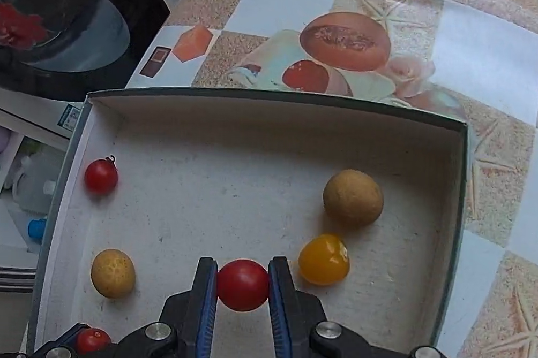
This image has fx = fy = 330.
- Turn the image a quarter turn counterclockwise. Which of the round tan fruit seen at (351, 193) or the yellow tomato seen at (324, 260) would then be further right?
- the yellow tomato
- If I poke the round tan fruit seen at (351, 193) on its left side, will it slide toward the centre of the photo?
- no
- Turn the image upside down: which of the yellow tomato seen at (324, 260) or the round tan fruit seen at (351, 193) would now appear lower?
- the round tan fruit
